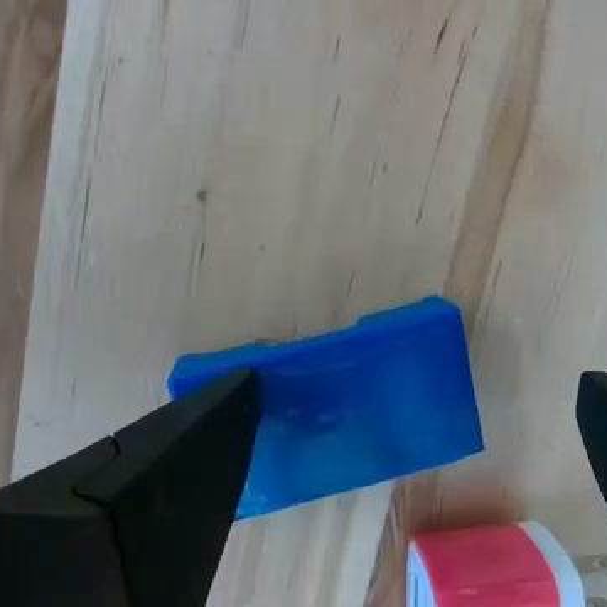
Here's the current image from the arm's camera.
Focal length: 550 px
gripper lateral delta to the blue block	1.8 centimeters left
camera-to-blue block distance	10.7 centimeters
